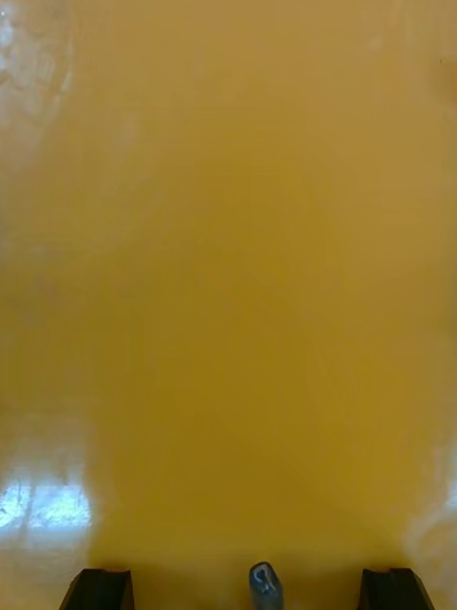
Tell me whether the spot at pixel (5, 493) is closer to the camera than the spot at pixel (389, 132). Yes or no? no
What's the depth to the spot at pixel (248, 425)? Reply in plain English. The spot at pixel (248, 425) lies at roughly 0.088 m from the camera.
Tell me how far into the scene the spot at pixel (209, 443) sits, measured from the camera. Reply in plain English. From the lens, the spot at pixel (209, 443) is about 0.090 m away.
What's the depth of the spot at pixel (89, 137) in this frame? Reply in plain English. The camera is separated from the spot at pixel (89, 137) by 0.078 m.
So how far away from us is the spot at pixel (8, 512) in this picture? Reply in plain English. The spot at pixel (8, 512) lies at roughly 0.096 m from the camera.
From the camera, how far is the spot at pixel (70, 500)? Reply in plain English. The spot at pixel (70, 500) has a depth from the camera of 0.095 m.
